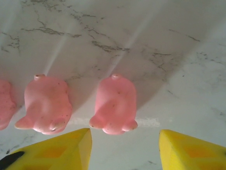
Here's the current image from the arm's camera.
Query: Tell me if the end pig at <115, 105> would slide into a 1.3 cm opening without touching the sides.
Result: no
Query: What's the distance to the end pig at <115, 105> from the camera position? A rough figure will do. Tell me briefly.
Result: The end pig at <115, 105> sits about 11 cm away.
